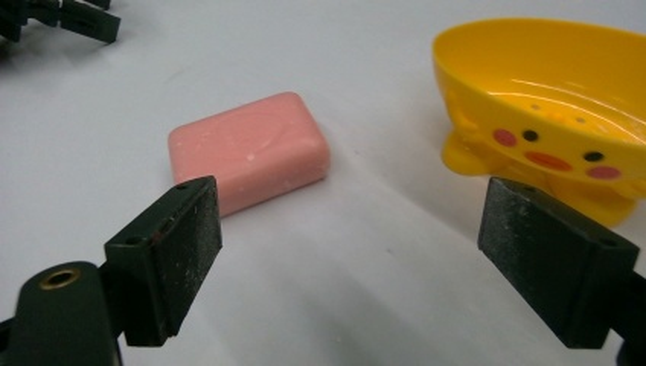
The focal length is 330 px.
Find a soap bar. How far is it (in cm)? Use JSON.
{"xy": [252, 150], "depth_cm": 16.3}
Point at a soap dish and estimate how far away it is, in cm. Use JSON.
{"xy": [550, 99], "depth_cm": 16.6}
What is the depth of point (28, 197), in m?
0.195
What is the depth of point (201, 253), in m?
0.083
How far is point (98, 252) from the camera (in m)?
0.169
